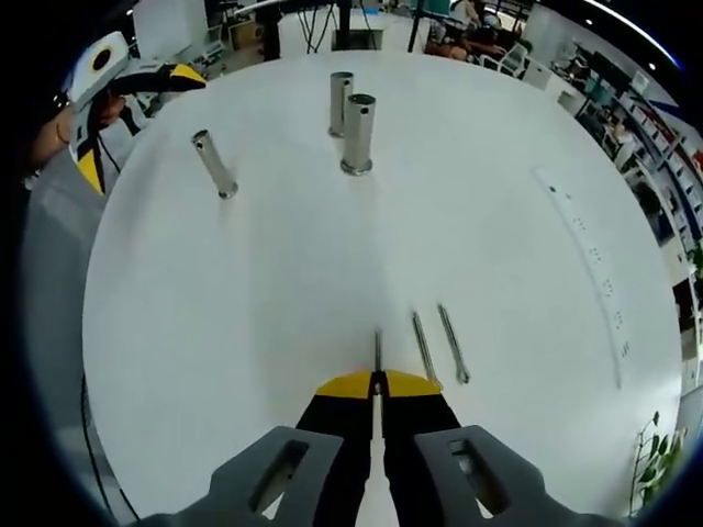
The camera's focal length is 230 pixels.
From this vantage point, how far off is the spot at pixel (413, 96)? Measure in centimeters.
25.6 centimeters
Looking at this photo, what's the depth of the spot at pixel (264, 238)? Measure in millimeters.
152 millimeters
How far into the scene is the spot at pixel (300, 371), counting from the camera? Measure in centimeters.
12.1 centimeters
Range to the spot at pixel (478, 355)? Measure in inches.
5.2 inches
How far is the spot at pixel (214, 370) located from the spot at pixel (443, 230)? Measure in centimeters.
18.6 centimeters
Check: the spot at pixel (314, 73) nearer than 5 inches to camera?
no
